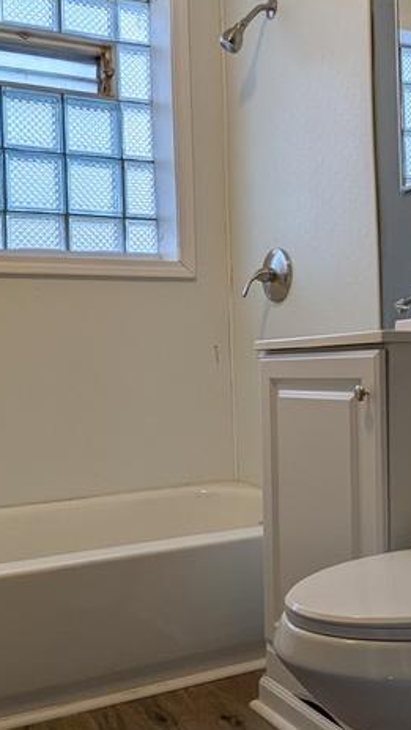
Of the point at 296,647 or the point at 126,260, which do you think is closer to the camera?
the point at 296,647

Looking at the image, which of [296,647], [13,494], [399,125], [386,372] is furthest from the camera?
[13,494]

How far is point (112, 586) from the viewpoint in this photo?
1804 mm

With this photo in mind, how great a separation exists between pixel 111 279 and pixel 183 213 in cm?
35

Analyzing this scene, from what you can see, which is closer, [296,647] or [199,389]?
[296,647]

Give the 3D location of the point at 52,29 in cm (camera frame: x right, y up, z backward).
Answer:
(-50, 110, -266)

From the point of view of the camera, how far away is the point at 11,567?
1.74 metres

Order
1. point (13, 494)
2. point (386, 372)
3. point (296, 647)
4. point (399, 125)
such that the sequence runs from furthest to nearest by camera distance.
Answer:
point (13, 494) > point (399, 125) > point (386, 372) > point (296, 647)

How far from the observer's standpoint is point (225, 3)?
2772 millimetres

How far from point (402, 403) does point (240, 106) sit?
164cm

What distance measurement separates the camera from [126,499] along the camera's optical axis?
8.21 feet

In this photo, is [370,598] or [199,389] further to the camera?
[199,389]

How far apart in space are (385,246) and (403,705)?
1299 millimetres

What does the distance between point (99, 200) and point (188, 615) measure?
147 centimetres

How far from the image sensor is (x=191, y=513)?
8.47 ft

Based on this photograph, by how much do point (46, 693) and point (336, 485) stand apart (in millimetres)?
859

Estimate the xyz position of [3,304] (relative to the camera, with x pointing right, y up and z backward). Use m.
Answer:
(-0.62, 0.18, -2.44)

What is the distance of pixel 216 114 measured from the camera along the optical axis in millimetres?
2767

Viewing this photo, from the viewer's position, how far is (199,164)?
273cm

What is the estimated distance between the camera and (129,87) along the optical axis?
2789 millimetres

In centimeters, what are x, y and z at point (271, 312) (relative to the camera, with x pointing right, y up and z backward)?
(22, 17, -253)

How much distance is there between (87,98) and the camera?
271cm

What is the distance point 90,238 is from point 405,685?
2.03m
